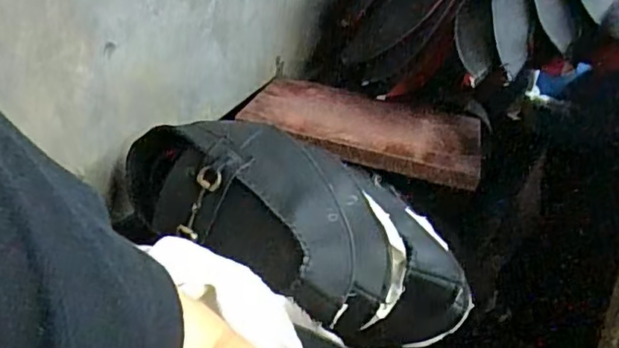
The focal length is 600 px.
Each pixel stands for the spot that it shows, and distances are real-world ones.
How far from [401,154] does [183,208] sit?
248mm

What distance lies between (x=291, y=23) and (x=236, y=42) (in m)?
0.12

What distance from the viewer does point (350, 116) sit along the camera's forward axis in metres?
0.75

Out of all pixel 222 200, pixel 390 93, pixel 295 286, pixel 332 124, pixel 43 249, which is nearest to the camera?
pixel 43 249

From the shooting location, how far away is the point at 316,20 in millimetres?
867

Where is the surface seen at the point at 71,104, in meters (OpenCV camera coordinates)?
(-0.220, -0.064, 0.550)

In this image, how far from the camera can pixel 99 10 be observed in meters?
0.53

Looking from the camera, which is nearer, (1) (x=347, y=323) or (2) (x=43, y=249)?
(2) (x=43, y=249)

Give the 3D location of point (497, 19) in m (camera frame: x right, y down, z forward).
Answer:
(0.216, -0.178, 0.686)

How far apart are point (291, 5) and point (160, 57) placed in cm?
26.2

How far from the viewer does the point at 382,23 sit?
82.6 centimetres

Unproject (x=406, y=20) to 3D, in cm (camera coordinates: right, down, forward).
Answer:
(13.1, -20.8, 80.8)

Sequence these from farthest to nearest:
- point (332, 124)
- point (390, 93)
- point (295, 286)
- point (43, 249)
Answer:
1. point (390, 93)
2. point (332, 124)
3. point (295, 286)
4. point (43, 249)

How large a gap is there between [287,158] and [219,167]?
6.0 centimetres

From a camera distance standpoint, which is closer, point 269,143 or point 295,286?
point 295,286

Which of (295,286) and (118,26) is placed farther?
(118,26)

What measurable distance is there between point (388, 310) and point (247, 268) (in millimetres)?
122

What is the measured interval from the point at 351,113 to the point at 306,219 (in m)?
0.30

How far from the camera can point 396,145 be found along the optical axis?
0.68 metres

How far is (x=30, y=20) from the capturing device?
487mm

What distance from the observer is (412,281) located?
48.0 centimetres

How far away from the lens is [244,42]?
0.76 metres

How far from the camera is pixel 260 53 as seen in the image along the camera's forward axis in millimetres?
798
